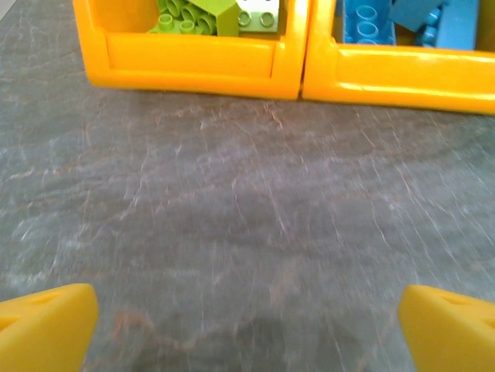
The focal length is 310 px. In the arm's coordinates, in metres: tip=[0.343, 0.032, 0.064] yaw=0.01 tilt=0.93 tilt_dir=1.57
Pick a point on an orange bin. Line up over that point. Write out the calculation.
Orange bin: at (124, 57)
Going straight down, the gripper lands at: (247, 315)
Error right in the image ~ -0.066 m
Error up in the image ~ 0.127 m
Image right, in the arm's axes = (cos(yaw), sin(yaw)) = (cos(0.01), sin(0.01)) = (1.000, 0.010)
Image up, in the arm's axes = (-sin(yaw), cos(yaw)) = (-0.010, 1.000)
Move = error right * image right + error up * image up = -0.066 * (1.000, 0.010) + 0.127 * (-0.010, 1.000) = (-0.067, 0.126) m
Goal = tip + move = (0.343, 0.032) + (-0.067, 0.126) = (0.276, 0.158) m
Distance to move = sqrt((-0.067)**2 + 0.126**2) = 0.143 m
Lined up before the move (within 0.02 m)? 0.143 >= 0.02, so no
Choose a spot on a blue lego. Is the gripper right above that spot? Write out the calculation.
Blue lego: at (368, 25)
Going straight down, the gripper lands at: (247, 315)
Error right in the image ~ 0.077 m
Error up in the image ~ 0.163 m
Image right, in the arm's axes = (cos(yaw), sin(yaw)) = (cos(0.01), sin(0.01)) = (1.000, 0.010)
Image up, in the arm's axes = (-sin(yaw), cos(yaw)) = (-0.010, 1.000)
Move = error right * image right + error up * image up = 0.077 * (1.000, 0.010) + 0.163 * (-0.010, 1.000) = (0.075, 0.164) m
Goal = tip + move = (0.343, 0.032) + (0.075, 0.164) = (0.418, 0.196) m
Distance to move = sqrt(0.075**2 + 0.164**2) = 0.180 m
Lined up (within 0.02 m)? 0.180 >= 0.02, so no
